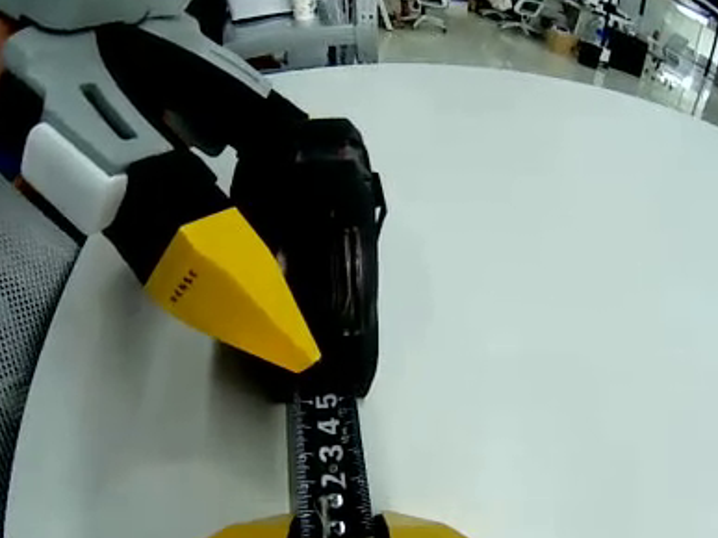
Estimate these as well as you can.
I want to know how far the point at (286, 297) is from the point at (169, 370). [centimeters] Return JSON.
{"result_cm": 9.1}
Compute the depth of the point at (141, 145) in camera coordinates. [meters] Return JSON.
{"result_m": 0.091}
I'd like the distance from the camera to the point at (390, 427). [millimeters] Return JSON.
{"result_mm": 139}
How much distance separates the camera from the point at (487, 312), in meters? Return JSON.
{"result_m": 0.177}
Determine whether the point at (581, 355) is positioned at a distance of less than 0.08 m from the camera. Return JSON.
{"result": false}
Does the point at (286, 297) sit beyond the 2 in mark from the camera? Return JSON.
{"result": true}
